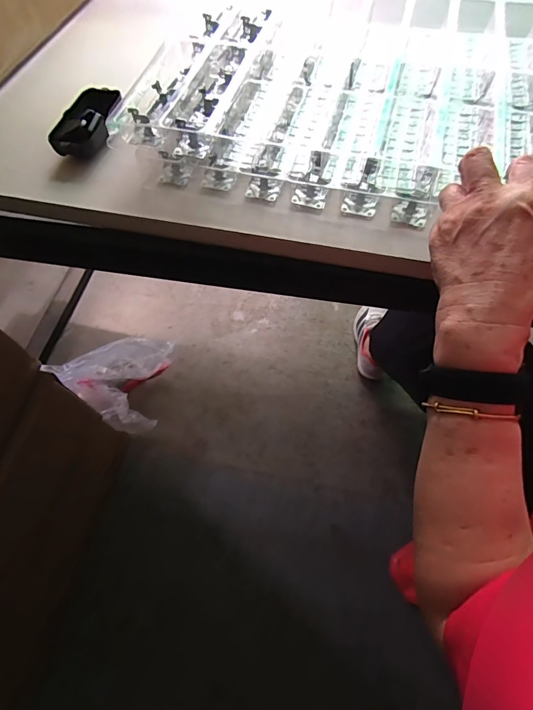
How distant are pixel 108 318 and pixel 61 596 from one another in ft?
2.404

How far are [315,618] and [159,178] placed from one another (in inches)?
35.76

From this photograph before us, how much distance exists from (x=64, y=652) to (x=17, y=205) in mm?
754

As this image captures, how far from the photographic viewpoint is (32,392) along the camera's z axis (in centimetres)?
65.3

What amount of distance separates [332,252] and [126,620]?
2.740ft

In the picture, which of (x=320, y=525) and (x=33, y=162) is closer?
(x=33, y=162)

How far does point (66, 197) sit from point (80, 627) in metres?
0.763

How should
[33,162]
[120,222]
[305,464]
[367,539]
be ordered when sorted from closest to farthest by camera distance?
[120,222], [33,162], [367,539], [305,464]

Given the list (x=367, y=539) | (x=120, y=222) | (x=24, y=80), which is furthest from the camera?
(x=367, y=539)

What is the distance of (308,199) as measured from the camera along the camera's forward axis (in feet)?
1.305

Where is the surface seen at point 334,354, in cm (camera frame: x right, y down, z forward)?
(20.0, -0.2, 111.0)

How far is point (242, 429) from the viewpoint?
1.023m

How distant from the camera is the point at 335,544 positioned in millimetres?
894

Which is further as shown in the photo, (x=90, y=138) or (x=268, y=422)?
(x=268, y=422)

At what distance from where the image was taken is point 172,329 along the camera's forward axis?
3.753 feet

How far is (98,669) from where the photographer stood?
0.705m

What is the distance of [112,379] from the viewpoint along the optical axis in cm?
100.5

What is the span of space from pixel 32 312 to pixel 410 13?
1215 mm

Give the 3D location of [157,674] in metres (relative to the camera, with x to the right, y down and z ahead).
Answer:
(-0.213, 0.623, 0.740)

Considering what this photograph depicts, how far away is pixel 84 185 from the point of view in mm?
424

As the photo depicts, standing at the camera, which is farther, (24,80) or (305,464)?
(305,464)

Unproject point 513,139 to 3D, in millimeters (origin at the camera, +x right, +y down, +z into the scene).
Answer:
(246, -214, 378)

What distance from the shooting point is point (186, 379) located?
109.8cm
